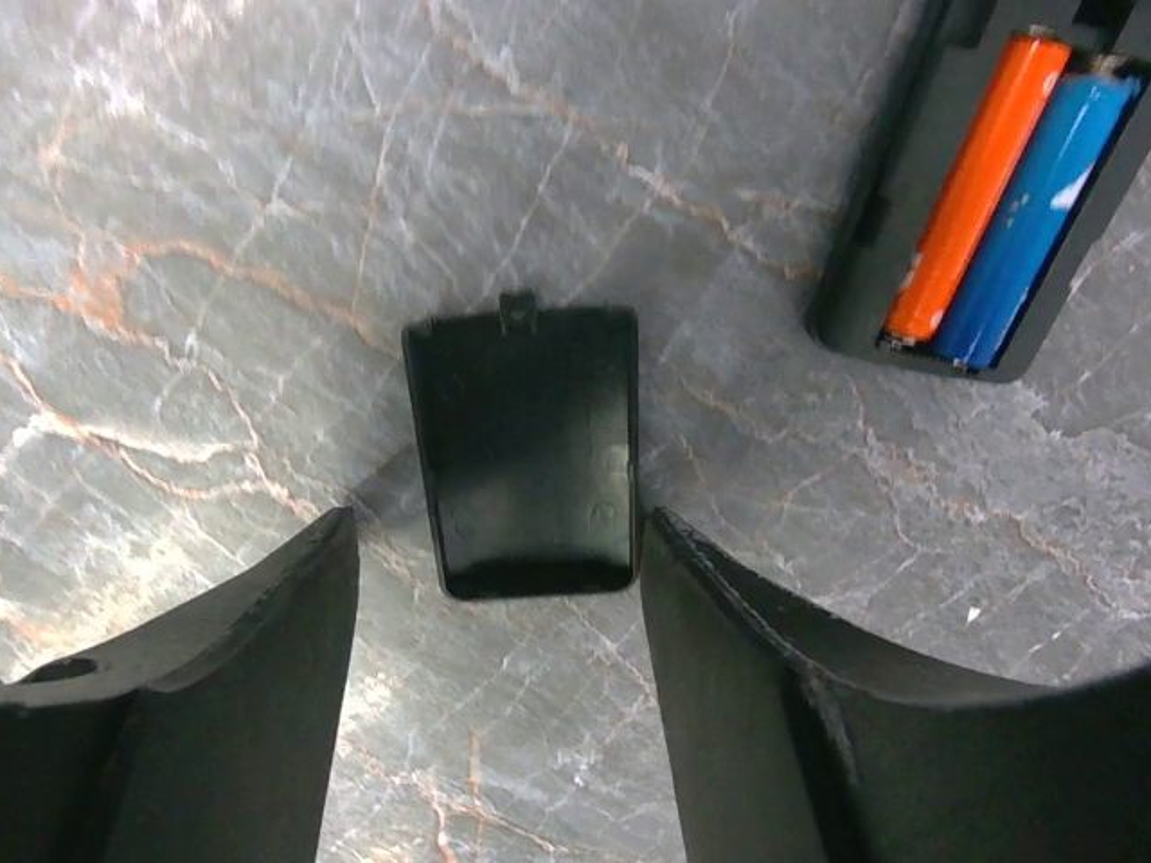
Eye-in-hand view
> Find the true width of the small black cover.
4.0cm
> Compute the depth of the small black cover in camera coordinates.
14.1cm
